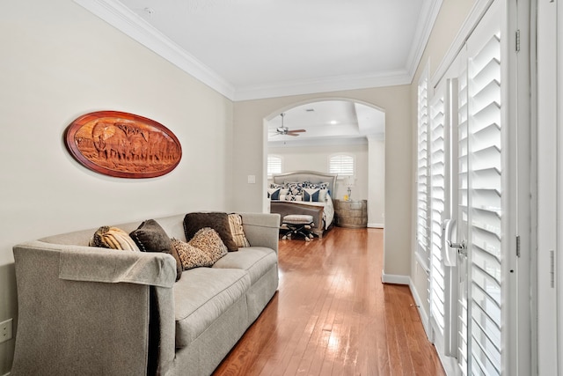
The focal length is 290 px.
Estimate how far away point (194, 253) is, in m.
2.318
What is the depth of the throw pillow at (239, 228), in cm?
310.5
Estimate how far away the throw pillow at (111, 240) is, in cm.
173.2
